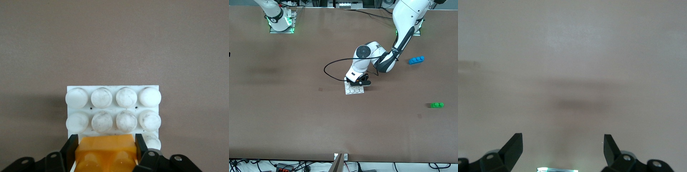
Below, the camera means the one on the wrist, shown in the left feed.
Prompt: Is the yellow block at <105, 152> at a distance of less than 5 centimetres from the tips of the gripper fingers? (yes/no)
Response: yes

